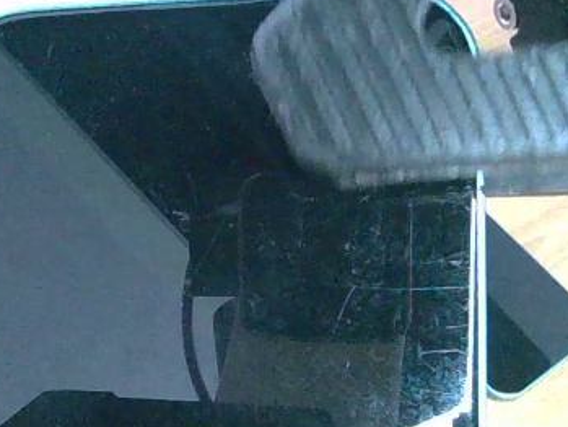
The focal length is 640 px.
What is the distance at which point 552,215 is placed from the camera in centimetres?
37.6

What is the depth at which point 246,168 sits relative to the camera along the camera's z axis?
0.261 feet

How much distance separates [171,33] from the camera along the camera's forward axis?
0.265 ft

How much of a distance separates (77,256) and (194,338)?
0.02 m

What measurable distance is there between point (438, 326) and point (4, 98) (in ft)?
0.20

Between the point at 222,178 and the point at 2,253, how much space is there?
0.03 meters

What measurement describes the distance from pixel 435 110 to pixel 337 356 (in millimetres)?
32

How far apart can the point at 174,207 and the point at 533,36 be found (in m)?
0.08

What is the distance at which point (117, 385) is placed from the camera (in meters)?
0.08

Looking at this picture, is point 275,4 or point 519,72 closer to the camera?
point 519,72

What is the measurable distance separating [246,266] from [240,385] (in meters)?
0.01

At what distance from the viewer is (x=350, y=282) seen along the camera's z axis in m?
0.08

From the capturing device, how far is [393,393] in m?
0.08

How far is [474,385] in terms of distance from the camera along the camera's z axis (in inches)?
3.06

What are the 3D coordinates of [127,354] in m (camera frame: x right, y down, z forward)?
(-0.019, 0.017, 0.077)

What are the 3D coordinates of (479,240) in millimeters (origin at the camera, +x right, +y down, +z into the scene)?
(23, 3, 80)

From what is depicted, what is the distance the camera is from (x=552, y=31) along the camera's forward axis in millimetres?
122

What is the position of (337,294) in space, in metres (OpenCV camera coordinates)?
(0.006, 0.010, 0.078)

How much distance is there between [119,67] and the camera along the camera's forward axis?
0.08 meters
